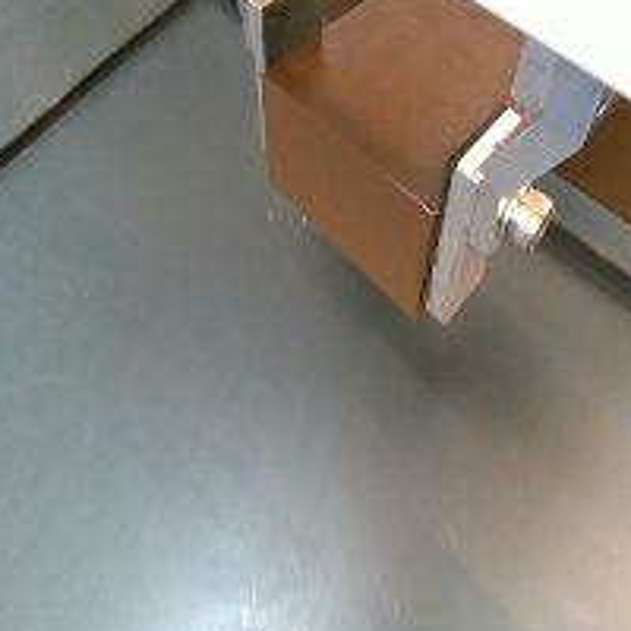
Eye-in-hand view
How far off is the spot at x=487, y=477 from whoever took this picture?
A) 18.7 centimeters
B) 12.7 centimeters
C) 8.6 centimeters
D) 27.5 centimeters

A) 18.7 centimeters

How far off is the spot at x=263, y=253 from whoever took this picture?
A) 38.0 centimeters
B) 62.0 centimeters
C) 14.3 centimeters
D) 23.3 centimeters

D) 23.3 centimeters

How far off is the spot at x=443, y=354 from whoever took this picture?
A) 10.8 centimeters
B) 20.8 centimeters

B) 20.8 centimeters

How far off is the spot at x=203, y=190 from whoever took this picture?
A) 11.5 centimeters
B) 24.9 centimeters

B) 24.9 centimeters

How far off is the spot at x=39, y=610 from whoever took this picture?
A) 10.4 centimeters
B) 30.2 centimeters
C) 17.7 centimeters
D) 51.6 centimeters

C) 17.7 centimeters

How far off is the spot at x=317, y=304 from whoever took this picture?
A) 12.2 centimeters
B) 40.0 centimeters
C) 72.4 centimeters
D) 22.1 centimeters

D) 22.1 centimeters

